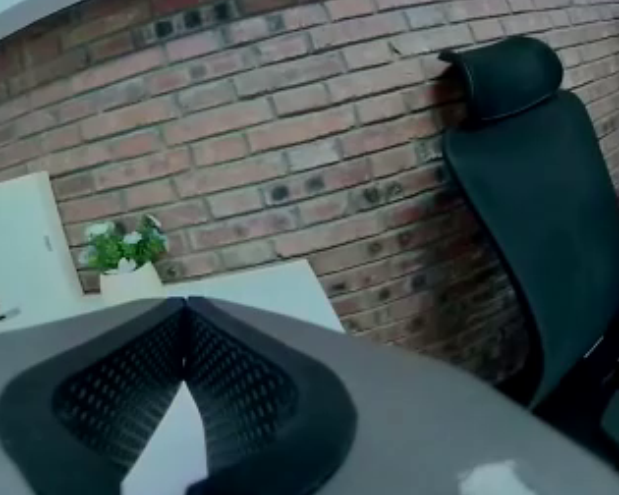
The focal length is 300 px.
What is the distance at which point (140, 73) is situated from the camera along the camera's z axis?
474 millimetres

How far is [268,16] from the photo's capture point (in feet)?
1.656

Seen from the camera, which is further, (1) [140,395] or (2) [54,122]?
(2) [54,122]

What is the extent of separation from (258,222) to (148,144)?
294 mm

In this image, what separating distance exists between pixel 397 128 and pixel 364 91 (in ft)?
0.361

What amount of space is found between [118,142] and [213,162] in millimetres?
218

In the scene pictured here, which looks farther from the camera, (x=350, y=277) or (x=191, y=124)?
(x=350, y=277)

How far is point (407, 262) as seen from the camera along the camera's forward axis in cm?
75.5

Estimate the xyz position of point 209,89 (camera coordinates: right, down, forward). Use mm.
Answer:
(-190, -320, 526)

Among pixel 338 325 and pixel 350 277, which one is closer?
pixel 338 325

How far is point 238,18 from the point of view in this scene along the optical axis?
0.490m

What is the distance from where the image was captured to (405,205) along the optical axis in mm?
706

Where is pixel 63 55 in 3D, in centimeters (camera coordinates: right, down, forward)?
(-52.5, -40.9, 40.4)

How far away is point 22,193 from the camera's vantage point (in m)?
0.429

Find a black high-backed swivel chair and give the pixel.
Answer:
(537, 183)

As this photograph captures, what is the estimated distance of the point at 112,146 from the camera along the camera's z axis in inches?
20.12

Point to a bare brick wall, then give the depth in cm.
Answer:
[340,87], 59.2 cm

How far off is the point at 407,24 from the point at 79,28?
77.1cm

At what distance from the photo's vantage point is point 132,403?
0.252ft
